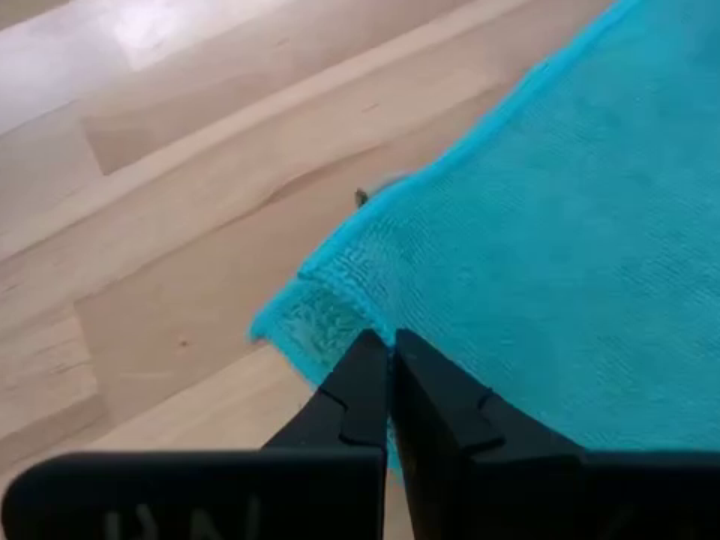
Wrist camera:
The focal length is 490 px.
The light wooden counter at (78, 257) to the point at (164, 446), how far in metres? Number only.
0.077

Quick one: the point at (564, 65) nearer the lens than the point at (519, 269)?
no

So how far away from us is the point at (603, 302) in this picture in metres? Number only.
0.154

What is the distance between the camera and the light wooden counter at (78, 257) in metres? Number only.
0.168

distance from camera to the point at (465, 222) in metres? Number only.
0.166

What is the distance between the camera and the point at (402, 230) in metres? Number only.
0.163

